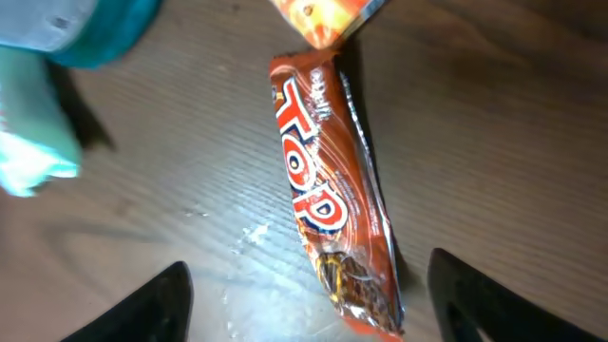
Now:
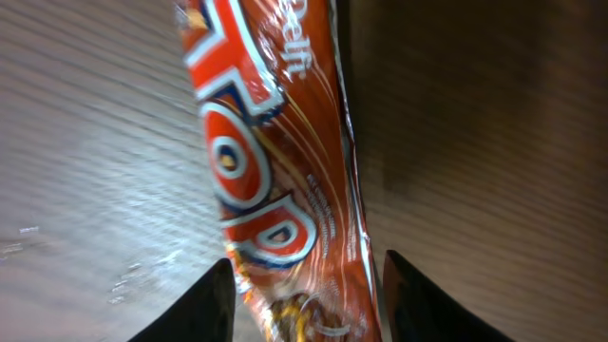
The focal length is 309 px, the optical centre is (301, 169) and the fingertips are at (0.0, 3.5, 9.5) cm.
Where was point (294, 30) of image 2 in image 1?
[319, 99]
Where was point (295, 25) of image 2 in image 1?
[320, 96]
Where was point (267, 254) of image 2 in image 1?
[318, 221]
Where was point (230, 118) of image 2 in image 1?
[294, 141]
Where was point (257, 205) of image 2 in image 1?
[310, 189]
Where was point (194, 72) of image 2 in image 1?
[278, 120]
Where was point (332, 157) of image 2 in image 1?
[349, 160]
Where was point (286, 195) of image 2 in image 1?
[325, 182]
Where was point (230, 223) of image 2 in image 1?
[296, 200]
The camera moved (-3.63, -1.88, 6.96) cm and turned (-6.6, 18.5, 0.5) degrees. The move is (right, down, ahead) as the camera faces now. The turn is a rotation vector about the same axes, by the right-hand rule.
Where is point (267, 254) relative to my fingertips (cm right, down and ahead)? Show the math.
Match in image 1: (318, 221)
Lens distortion: small
Corrected for the turn = (318, 221) rotated by (6.6, -18.5, -0.5) degrees = (217, 186)
Shift in y = 186 − 254 = -68 px
Pixels from centre = 186 − 169 = 17 px
Depth = (focal length × move down − pixels from centre × move ahead) / shift = (309 × (-1.88) − 17 × 6.96) / (-68) = (-580.92 − 118.32) / (-68) = -699.24 / (-68) = 10.3 cm
Right of the camera = (x − centre x) × depth / focal length = (267 − 301) × 10.3 / 309 = -1.1 cm
Down from the camera = (y − centre y) × depth / focal length = (254 − 169) × 10.3 / 309 = 2.8 cm
From the fingertips = (right, down, depth) − fingertips = (-1.1, 2.8, 10.3) − (0.0, 3.5, 9.5) = (-1.1, -0.7, 0.8) cm
Is that point where the fingertips would close? maybe
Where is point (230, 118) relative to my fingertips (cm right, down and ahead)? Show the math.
Match in image 1: (294, 141)
Lens distortion: small
Corrected for the turn = (294, 141) rotated by (6.6, -18.5, -0.5) degrees = (188, 102)
Shift in x = 188 − 230 = -42 px
Pixels from centre = 188 − 301 = -113 px
Depth = (focal length × move right − pixels from centre × move ahead) / shift = (309 × (-3.63) − (-113) × 6.96) / (-42) = (-1121.67 − (-786.48)) / (-42) = -335.19 / (-42) = 8.0 cm
Right of the camera = (x − centre x) × depth / focal length = (230 − 301) × 8.0 / 309 = -1.8 cm
Down from the camera = (y − centre y) × depth / focal length = (118 − 169) × 8.0 / 309 = -1.3 cm
From the fingertips = (right, down, depth) − fingertips = (-1.8, -1.3, 8.0) − (0.0, 3.5, 9.5) = (-1.8, -4.8, -1.5) cm
Is that point where the fingertips would close? no
